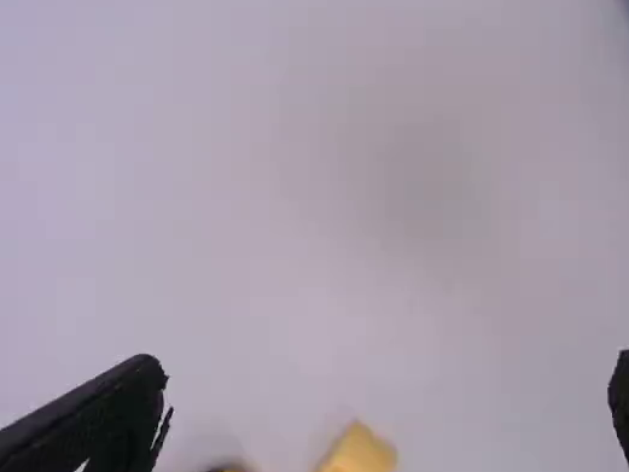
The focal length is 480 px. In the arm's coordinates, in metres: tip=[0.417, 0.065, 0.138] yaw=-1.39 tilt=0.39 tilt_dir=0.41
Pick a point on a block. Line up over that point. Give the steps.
Block: pixel (357, 462)
Where the gripper would land: (420, 245)
Offset right in the picture ≈ -0.036 m
Offset up in the picture ≈ -0.127 m
Picture right, in the arm's axes = (cos(yaw), sin(yaw)) = (cos(-1.39), sin(-1.39)) = (0.180, -0.984)
Picture up, in the arm's axes = (-sin(yaw), cos(yaw)) = (0.984, 0.180)
Move = offset right × picture right + offset up × picture up = -0.036 × (0.180, -0.984) + (-0.127) × (0.984, 0.180) = (-0.131, 0.013) m
Goal = tip + move = (0.417, 0.065) + (-0.131, 0.013) = (0.286, 0.078) m
Distance to move = √((-0.131)² + 0.013²) = 0.132 m
Already lined up (within 0.02 m)? 0.132 ≥ 0.02, so no
